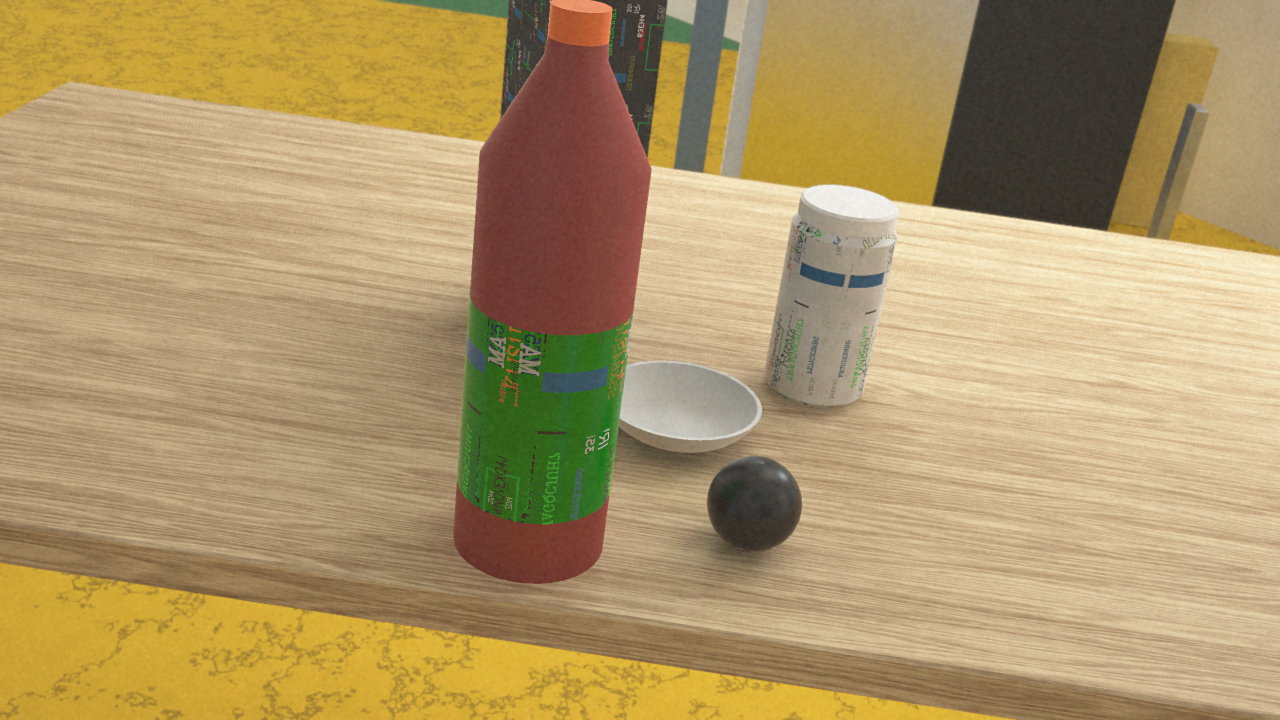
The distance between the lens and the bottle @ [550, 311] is 26 inches.
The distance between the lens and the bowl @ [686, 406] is 37 inches.
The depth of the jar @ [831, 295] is 36 inches.
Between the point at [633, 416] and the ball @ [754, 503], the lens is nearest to the ball @ [754, 503].
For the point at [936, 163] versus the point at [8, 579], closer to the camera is the point at [8, 579].
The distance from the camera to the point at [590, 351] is 27 inches.
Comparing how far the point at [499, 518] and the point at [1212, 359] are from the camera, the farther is the point at [1212, 359].
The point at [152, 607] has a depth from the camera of 73 inches.
